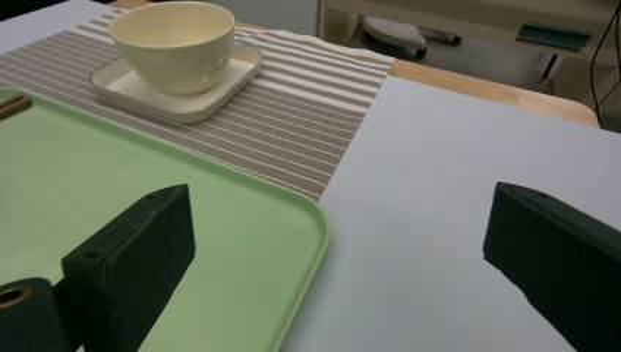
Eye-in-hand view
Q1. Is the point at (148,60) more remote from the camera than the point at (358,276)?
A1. yes

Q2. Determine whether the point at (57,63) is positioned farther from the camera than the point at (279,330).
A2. yes

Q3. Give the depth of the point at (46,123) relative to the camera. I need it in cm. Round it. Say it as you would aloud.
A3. thirty centimetres

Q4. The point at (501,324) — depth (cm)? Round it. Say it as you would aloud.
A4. nineteen centimetres

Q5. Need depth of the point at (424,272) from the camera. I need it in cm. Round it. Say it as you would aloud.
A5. twenty-one centimetres

